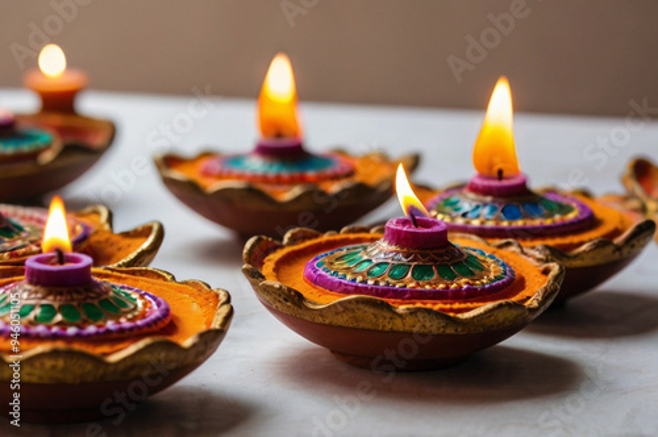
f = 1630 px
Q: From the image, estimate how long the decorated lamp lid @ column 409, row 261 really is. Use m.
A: Approximately 0.058 metres.
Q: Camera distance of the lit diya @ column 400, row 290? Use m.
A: Approximately 0.462 metres.
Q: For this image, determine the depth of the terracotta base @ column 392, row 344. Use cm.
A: Approximately 45.3 centimetres.
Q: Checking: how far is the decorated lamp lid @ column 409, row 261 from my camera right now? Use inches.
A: Approximately 18.6 inches.
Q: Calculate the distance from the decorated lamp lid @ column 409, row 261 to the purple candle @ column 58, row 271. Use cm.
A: Approximately 10.4 centimetres.
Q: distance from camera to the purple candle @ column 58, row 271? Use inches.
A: Approximately 16.9 inches.
